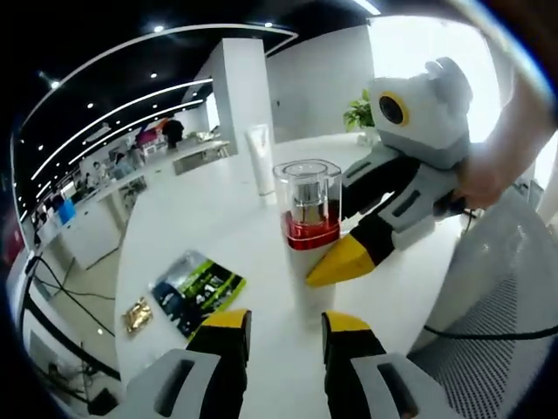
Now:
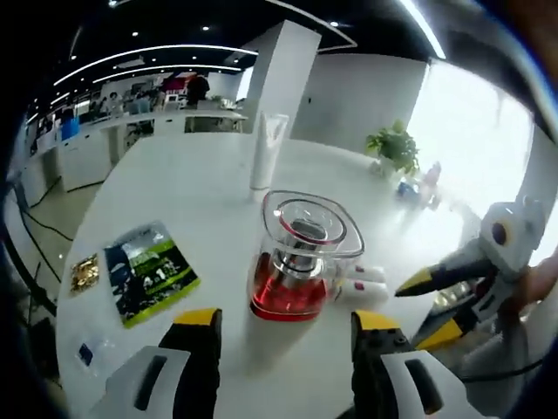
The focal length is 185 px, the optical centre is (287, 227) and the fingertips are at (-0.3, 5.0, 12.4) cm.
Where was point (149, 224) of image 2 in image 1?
[183, 255]
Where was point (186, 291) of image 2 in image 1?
[236, 293]
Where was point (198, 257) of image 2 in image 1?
[237, 264]
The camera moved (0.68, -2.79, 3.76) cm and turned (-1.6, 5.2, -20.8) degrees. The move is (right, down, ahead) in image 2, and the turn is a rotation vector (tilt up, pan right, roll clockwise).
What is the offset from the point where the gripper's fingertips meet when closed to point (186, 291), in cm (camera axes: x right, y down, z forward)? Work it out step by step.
Match in image 1: (236, 293)
Lens distortion: too large to triangulate
Depth: about 18.6 cm
Right of the camera: about -12.1 cm
Down from the camera: about 7.6 cm
From the fingertips = (right, down, depth) - fingertips = (-12.1, 7.6, 18.6) - (-0.3, 5.0, 12.4) = (-11.8, 2.6, 6.2) cm
If I closed now, would that point be between the fingertips? no
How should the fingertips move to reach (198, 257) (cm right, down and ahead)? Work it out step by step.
Match in image 1: (237, 264)
Lens distortion: too large to triangulate
Depth: about 23.1 cm
Right of the camera: about -12.3 cm
Down from the camera: about 4.2 cm
From the fingertips = (right, down, depth) - fingertips = (-12.3, 4.2, 23.1) - (-0.3, 5.0, 12.4) = (-12.0, -0.8, 10.7) cm
If I closed now, would that point be between the fingertips? no
